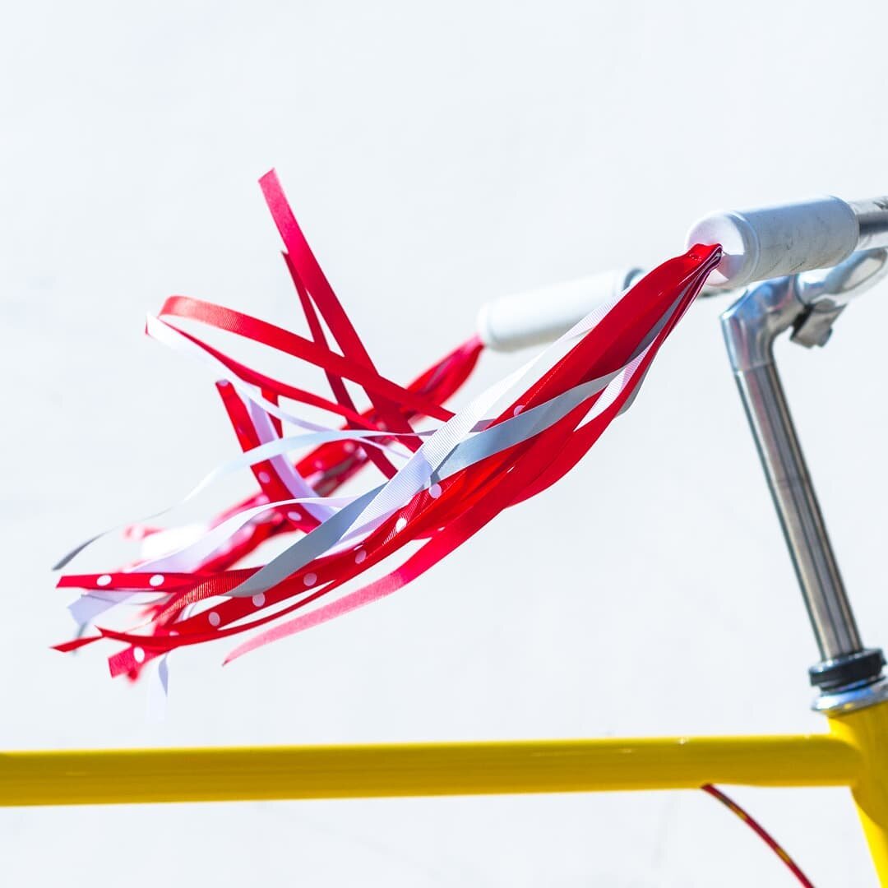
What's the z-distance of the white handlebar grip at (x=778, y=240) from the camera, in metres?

0.893

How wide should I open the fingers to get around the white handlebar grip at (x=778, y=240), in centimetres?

3.2

